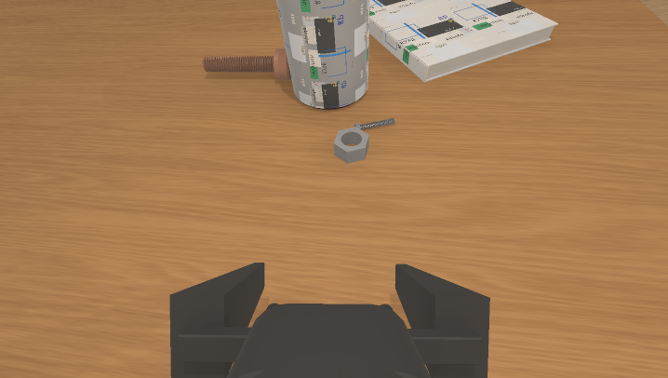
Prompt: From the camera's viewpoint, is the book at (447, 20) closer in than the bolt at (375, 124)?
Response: No.

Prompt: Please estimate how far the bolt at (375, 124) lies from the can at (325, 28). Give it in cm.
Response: 8.6 centimeters.

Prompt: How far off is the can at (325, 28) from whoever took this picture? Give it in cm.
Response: 23.2 centimeters.

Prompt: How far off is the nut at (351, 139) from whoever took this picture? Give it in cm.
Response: 26.3 centimeters.

